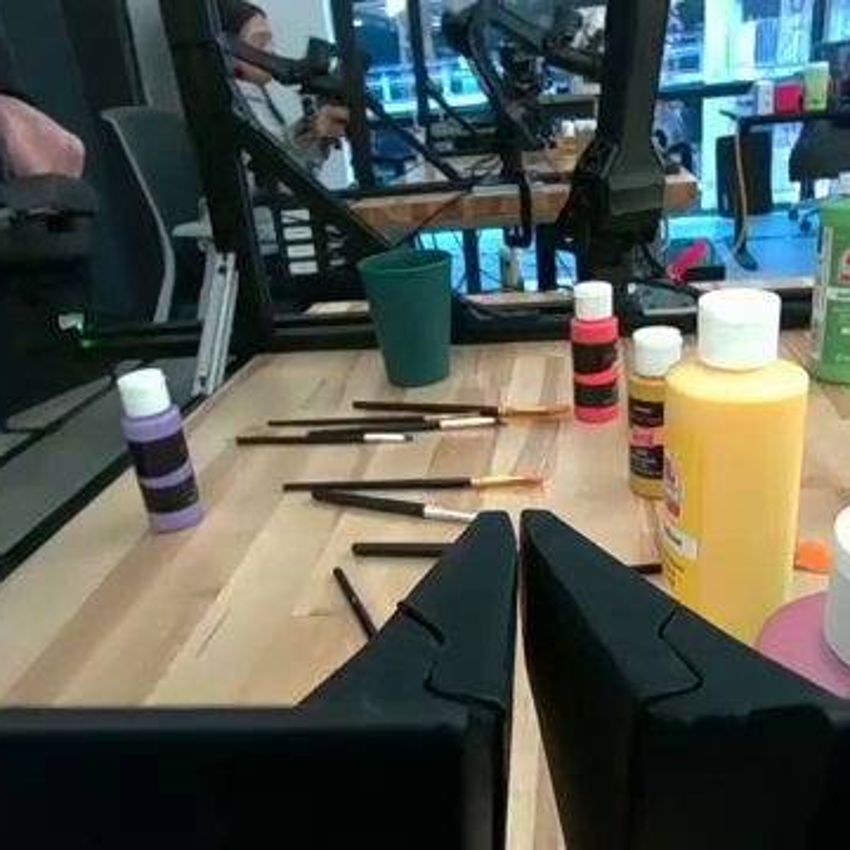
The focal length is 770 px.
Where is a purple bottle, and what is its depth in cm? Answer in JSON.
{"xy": [154, 421], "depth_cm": 45.7}
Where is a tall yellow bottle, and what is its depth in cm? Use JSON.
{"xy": [735, 390], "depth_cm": 25.9}
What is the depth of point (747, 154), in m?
3.725
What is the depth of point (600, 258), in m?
0.718
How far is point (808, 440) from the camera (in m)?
0.513
